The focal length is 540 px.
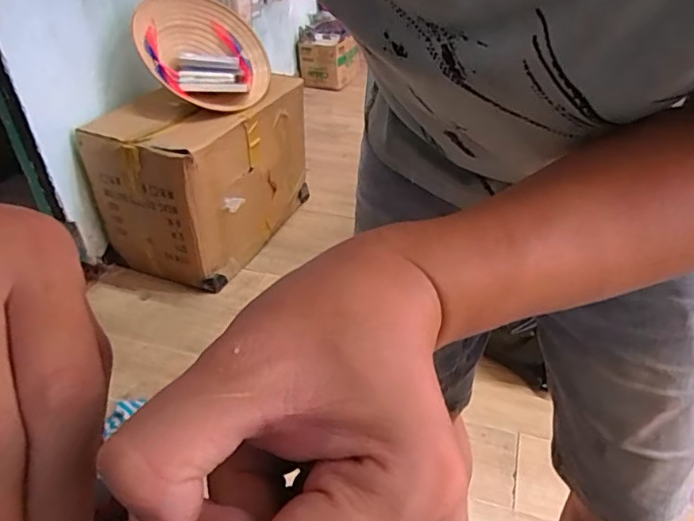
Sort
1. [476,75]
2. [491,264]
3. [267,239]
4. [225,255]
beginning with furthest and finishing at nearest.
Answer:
1. [267,239]
2. [225,255]
3. [476,75]
4. [491,264]

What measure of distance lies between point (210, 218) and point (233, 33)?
64.0cm

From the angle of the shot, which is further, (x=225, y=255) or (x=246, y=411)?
(x=225, y=255)

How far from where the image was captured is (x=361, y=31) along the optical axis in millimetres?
278

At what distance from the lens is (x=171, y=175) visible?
140.2 cm

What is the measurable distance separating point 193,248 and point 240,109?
44.8 centimetres

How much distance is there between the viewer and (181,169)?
138.3 cm

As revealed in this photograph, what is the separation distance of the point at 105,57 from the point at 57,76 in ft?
0.63

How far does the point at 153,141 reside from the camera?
143.1 cm

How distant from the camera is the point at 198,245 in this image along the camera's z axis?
149.2 cm

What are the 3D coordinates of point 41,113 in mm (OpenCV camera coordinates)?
(-765, -369, 1358)

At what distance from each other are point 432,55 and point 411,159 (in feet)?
0.70

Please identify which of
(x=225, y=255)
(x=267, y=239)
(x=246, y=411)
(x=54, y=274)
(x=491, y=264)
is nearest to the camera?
(x=246, y=411)

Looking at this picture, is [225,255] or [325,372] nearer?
[325,372]

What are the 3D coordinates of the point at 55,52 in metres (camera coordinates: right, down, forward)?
(-0.745, -0.530, 1.383)

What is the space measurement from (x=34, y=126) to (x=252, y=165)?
56.2 centimetres

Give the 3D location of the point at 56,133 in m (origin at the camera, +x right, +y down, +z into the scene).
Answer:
(-0.755, -0.331, 1.409)

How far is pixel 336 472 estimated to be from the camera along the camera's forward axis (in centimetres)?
13.9

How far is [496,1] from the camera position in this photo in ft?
0.72

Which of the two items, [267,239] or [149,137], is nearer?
[149,137]

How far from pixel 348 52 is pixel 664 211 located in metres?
2.74

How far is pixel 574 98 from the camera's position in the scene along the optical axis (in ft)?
0.81

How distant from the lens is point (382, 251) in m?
0.20
